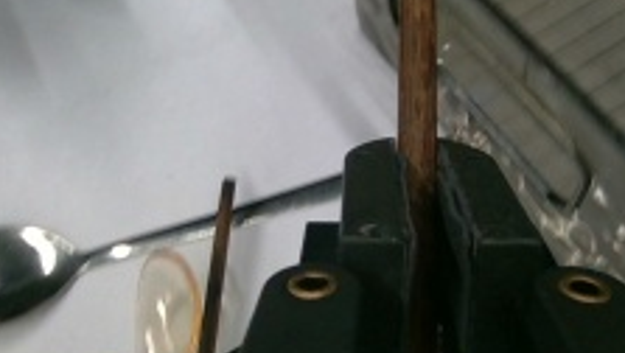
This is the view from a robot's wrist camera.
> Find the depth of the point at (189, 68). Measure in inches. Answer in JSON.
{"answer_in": 9.5}
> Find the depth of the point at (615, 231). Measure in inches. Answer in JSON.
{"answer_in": 5.5}
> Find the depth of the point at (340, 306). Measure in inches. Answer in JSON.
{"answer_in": 2.6}
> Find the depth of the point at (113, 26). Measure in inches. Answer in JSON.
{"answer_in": 10.2}
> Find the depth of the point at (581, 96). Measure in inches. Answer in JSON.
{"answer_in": 4.8}
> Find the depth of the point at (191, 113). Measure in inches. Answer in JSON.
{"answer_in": 9.1}
